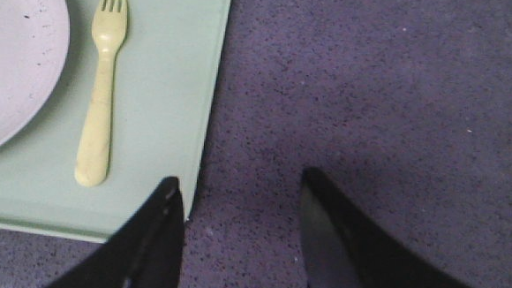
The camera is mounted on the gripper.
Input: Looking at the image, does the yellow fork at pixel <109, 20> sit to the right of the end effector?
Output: no
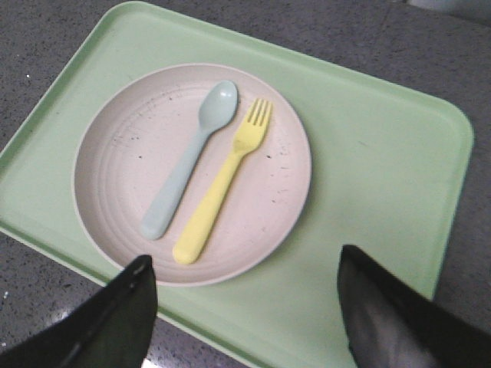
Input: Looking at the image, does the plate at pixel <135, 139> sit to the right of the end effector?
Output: no
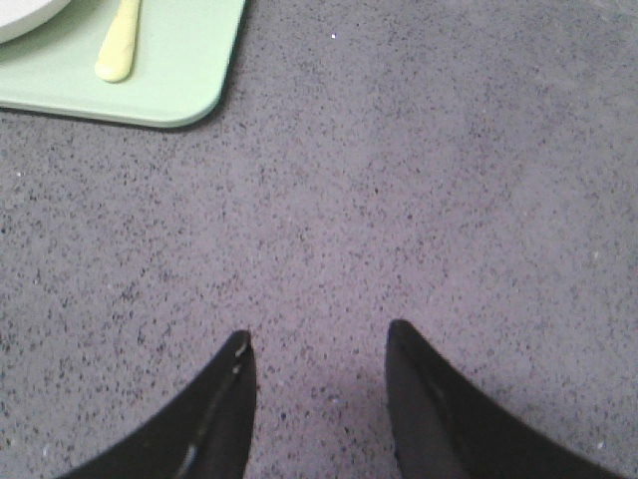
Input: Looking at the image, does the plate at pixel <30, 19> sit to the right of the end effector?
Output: no
